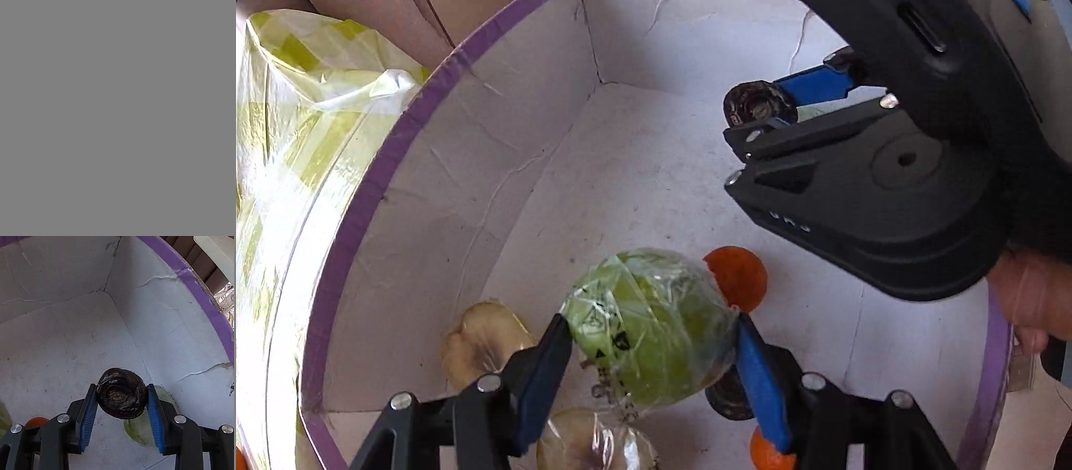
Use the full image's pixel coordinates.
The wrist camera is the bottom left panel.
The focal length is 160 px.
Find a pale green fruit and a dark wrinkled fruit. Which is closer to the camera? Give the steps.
Pale green fruit: at (139, 429), depth: about 13.2 cm
Dark wrinkled fruit: at (121, 398), depth: about 11.1 cm
Compare the depths: 11.1 < 13.2
Closer to the camera: dark wrinkled fruit
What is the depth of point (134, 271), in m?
0.151
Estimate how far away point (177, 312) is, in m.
0.132
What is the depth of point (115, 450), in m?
0.151
